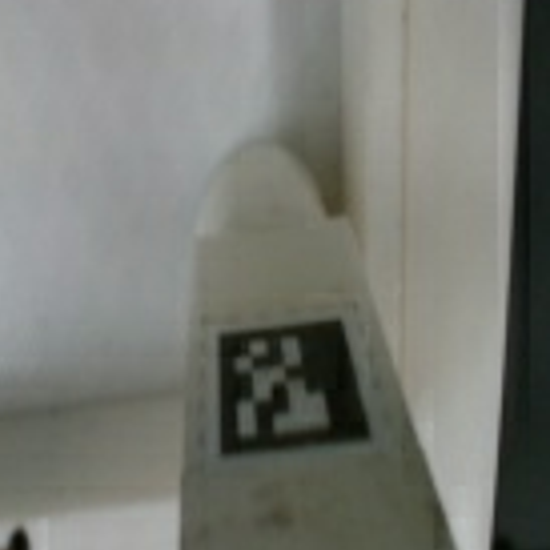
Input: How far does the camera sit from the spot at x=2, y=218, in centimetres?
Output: approx. 14.3 cm
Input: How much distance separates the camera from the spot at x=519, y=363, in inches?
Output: approx. 6.6 in
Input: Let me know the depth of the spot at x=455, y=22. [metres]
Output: approx. 0.117 m
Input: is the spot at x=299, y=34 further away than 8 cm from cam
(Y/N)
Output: Y
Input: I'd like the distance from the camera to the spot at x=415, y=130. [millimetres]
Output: approx. 121 mm
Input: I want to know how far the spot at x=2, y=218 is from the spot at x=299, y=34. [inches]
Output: approx. 2.8 in
